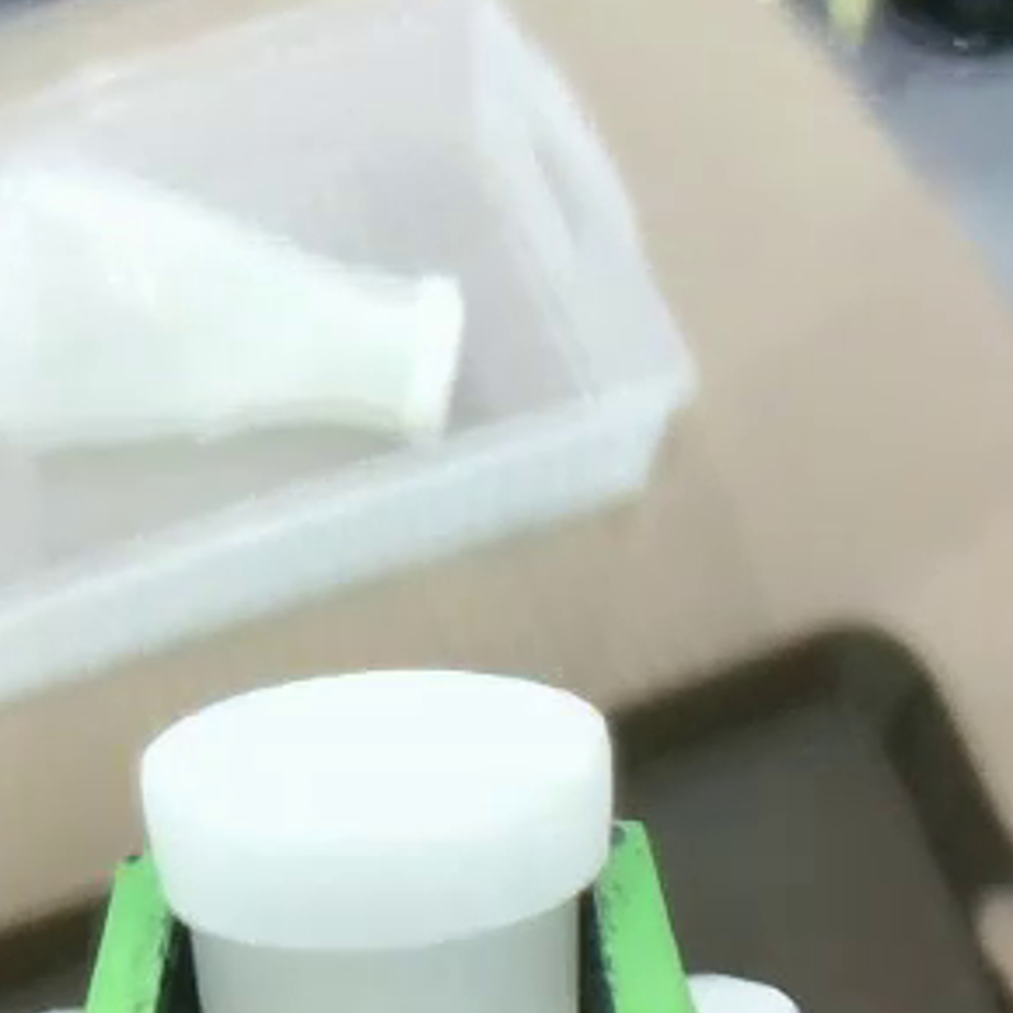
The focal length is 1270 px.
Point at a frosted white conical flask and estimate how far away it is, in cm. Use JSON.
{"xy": [379, 847], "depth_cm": 11.2}
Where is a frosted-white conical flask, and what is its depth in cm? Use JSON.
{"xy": [124, 309], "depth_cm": 41.3}
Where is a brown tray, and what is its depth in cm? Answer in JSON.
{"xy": [836, 850], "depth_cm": 38.9}
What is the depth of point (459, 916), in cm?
11.4
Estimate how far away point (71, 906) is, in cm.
38.9
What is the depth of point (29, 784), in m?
0.437
